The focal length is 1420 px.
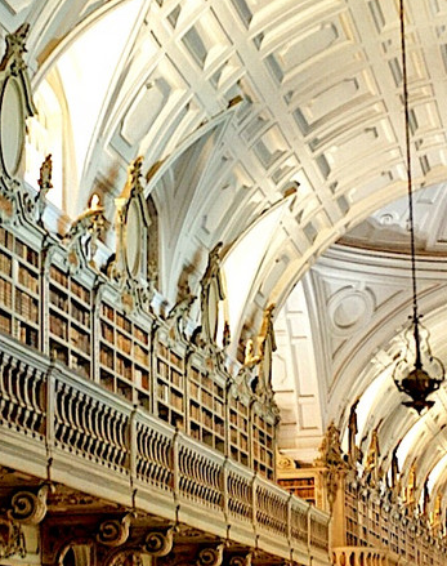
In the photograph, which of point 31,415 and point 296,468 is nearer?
point 31,415

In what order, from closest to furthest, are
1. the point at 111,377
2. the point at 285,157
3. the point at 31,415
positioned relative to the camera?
the point at 31,415 → the point at 111,377 → the point at 285,157

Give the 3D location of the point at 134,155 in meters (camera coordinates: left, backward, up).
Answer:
(1.15, -18.55, 1.64)

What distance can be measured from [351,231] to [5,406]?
782 inches

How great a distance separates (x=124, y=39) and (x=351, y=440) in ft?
58.5

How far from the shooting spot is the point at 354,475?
3251 cm

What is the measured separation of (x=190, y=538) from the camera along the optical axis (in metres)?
17.7

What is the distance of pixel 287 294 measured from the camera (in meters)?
25.9

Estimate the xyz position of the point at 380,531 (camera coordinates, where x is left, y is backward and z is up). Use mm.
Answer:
(-3990, -35799, -6294)

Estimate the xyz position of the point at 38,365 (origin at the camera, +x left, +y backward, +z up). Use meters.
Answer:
(1.55, -11.78, -0.68)

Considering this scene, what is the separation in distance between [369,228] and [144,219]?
1249 cm

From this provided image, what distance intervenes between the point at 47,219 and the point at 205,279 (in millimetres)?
5749

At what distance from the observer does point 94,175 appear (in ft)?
57.0

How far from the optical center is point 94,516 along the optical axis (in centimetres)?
1411

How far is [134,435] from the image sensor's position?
14276 millimetres

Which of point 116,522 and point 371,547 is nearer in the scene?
point 116,522

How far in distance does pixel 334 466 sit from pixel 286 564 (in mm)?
7839

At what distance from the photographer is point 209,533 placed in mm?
17279

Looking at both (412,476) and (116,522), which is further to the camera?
(412,476)

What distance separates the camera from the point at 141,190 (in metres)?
18.4

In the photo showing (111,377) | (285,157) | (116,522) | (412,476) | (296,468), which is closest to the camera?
(116,522)

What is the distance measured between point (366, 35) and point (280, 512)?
726 centimetres

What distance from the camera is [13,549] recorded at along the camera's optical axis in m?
13.7
